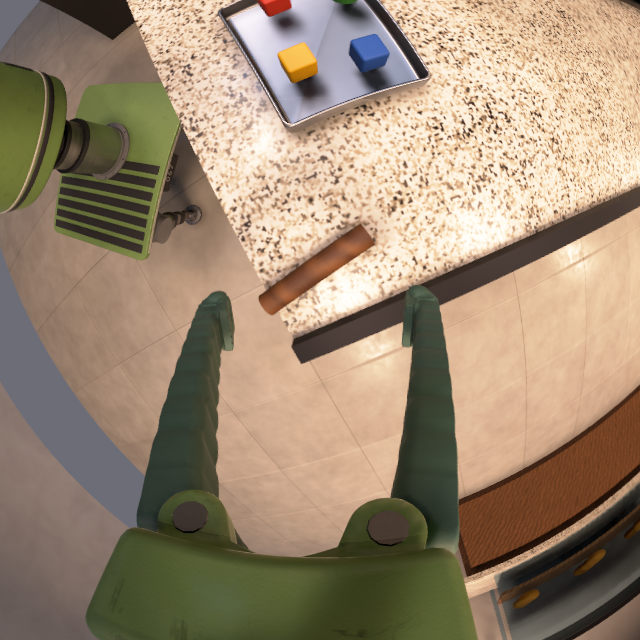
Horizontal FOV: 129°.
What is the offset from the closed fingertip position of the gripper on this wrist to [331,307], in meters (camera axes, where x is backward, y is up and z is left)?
(-0.154, 0.009, -0.018)

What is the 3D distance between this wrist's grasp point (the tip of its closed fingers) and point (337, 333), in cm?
14.5

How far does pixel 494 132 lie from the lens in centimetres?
28.3

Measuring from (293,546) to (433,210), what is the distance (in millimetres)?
3299

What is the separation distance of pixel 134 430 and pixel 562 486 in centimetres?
351.8

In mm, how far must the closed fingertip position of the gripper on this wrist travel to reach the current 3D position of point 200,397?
142

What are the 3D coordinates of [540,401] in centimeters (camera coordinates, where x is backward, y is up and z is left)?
(-157.4, -59.4, -160.8)

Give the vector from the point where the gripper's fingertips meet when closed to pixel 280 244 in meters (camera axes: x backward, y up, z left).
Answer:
(-0.123, 0.090, 0.049)

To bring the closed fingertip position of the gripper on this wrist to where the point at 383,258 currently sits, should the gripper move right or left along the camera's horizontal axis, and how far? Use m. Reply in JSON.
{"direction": "right", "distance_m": 0.085}

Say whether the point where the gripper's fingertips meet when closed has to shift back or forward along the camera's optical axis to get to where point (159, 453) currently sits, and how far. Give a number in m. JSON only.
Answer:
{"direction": "back", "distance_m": 0.161}

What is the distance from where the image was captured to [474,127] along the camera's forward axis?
28.4cm

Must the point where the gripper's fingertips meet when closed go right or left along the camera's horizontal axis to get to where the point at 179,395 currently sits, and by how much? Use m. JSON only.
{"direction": "left", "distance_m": 0.055}

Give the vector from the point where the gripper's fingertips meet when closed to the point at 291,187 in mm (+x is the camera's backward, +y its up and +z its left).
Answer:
(-96, 158, 34)

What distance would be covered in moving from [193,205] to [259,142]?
1049mm

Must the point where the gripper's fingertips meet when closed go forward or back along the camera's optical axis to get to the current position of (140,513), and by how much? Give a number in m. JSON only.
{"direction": "back", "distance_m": 0.182}

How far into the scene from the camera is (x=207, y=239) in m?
1.247

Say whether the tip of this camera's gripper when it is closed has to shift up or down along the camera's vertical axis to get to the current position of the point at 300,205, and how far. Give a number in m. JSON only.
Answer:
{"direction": "up", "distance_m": 0.136}

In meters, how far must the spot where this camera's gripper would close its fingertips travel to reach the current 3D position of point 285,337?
1.208

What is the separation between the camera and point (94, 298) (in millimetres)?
1372

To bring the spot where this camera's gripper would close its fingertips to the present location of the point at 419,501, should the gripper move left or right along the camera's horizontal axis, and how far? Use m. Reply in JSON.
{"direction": "right", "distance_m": 0.027}
